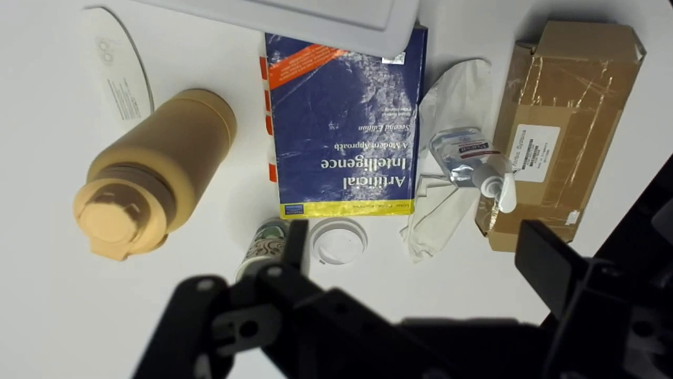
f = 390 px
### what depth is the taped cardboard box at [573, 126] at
47.3 cm

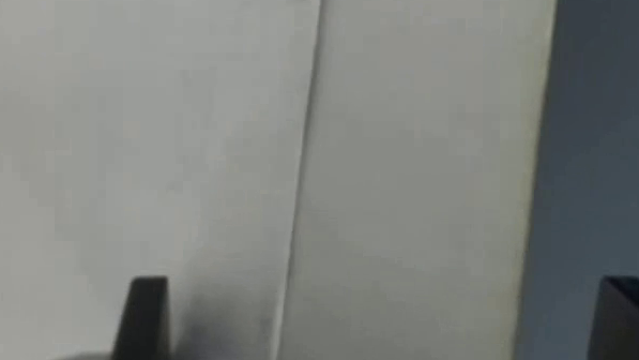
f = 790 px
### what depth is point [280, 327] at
14.6 cm

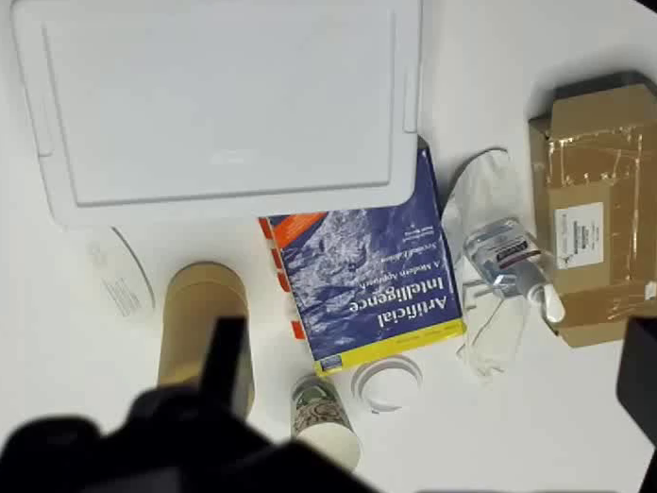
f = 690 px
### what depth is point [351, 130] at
61.4 cm

